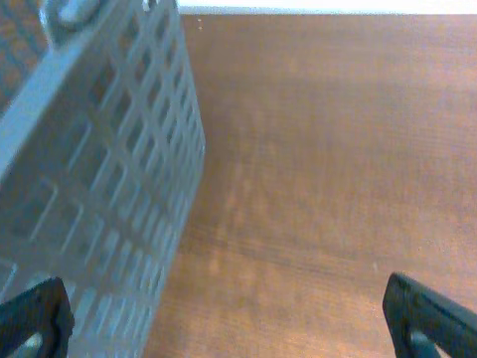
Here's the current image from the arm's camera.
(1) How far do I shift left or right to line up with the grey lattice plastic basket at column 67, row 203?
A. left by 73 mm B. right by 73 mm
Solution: A. left by 73 mm
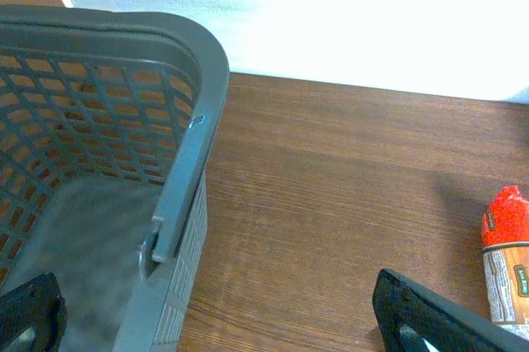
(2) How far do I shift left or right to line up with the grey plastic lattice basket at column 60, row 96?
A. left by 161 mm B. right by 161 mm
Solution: A. left by 161 mm
